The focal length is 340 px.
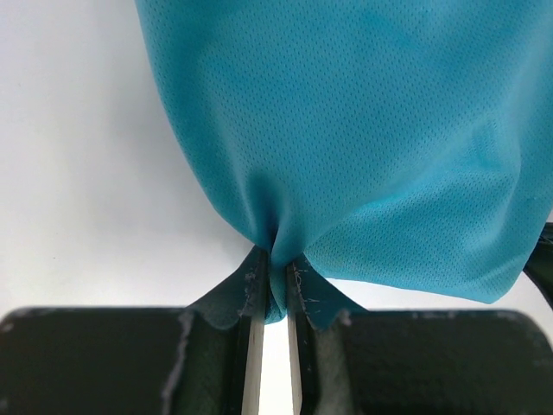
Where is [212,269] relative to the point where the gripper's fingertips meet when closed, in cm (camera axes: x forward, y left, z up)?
(1.1, 3.0, -1.0)

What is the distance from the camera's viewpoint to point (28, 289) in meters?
0.153

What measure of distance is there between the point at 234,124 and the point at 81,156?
0.211 ft

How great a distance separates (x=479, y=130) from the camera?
12.7 cm

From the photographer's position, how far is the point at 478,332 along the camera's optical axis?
3.3 cm

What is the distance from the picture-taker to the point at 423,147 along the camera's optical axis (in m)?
0.123

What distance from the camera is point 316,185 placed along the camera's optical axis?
0.124 meters

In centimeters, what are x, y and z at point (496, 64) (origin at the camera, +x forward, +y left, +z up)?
(11.6, -7.6, 5.1)

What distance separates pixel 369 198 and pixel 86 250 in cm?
12.4

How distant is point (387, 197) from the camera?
5.38 inches

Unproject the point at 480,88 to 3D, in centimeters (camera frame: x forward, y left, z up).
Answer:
(11.8, -7.1, 4.3)

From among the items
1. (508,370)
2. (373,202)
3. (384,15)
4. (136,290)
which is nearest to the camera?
(508,370)

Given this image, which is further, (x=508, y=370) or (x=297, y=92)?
(x=297, y=92)

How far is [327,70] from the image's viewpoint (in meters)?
0.115

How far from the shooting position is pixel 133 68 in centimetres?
12.2

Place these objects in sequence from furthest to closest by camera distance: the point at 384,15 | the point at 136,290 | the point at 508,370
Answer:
the point at 136,290, the point at 384,15, the point at 508,370

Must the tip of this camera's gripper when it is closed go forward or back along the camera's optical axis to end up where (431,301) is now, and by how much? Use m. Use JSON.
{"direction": "forward", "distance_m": 0.035}

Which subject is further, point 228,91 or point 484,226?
point 484,226

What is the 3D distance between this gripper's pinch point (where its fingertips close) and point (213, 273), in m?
0.034

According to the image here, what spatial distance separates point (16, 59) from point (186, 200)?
0.076m

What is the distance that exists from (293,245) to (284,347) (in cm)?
8.4

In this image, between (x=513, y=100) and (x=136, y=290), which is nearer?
(x=513, y=100)

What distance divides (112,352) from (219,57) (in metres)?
0.103

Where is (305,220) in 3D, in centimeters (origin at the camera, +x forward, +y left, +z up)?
(12.9, -1.0, -0.4)

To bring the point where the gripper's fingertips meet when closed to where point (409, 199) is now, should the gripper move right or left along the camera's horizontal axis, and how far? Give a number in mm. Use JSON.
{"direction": "right", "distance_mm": 55}

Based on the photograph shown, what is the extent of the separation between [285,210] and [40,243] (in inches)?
4.26

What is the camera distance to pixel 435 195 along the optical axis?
5.40 inches
